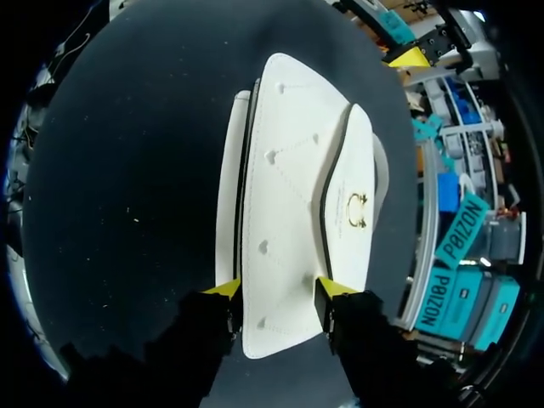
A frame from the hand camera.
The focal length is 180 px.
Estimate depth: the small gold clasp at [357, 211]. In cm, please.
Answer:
Estimated at 13.6 cm.
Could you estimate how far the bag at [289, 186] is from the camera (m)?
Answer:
The bag at [289, 186] sits about 0.102 m away.
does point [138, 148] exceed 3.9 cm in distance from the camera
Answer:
Yes
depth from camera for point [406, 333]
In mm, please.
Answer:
598 mm.
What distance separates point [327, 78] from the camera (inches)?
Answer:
7.7 in.
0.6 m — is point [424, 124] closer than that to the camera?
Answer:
No
